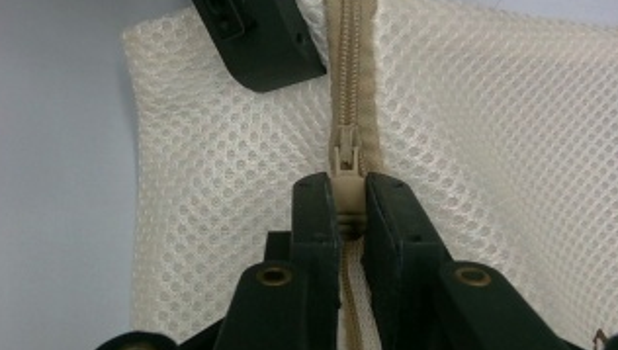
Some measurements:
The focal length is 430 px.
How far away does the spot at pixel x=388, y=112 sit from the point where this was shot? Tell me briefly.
Approximately 11.3 cm.

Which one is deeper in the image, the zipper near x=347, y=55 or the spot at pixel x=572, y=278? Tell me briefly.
The spot at pixel x=572, y=278.

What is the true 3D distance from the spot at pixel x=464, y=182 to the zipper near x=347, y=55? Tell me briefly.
I get 4.8 cm.

